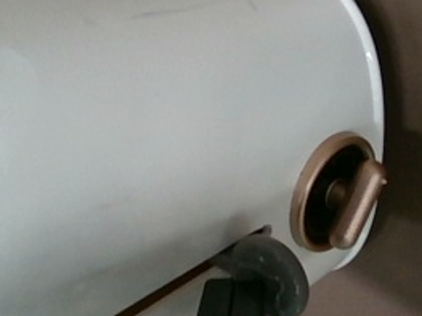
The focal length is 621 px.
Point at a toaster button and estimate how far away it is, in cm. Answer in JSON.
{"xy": [356, 204], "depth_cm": 19.4}
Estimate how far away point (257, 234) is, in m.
0.18
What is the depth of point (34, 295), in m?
0.13
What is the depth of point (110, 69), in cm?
15.2
